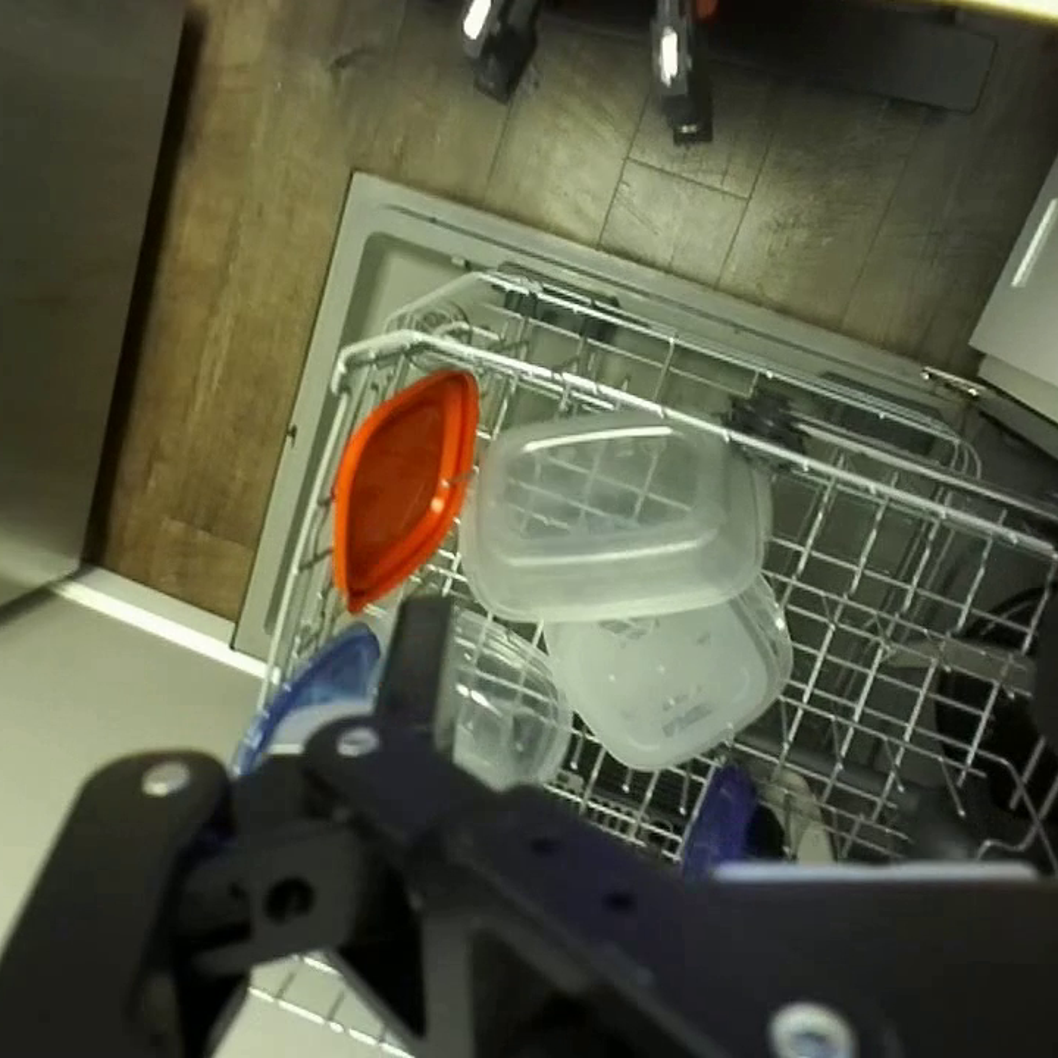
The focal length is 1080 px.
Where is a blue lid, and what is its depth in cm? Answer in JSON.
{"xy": [331, 678], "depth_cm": 79.1}
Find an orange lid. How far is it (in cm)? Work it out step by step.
Location: (403, 472)
Edge pixels: (371, 600), (428, 375)
Size in pixels = √((428 − 371)² + (600 − 375)²) = 232 px
True size ≈ 17.1 cm
Distance = focal length × true size ÷ size in pixels = 1080 × 17.1 ÷ 232 = 79.6 cm
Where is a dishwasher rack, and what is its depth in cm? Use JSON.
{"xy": [905, 548], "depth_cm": 79.3}
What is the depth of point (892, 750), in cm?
82.6
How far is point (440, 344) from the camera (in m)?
0.703
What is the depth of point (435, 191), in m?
1.301
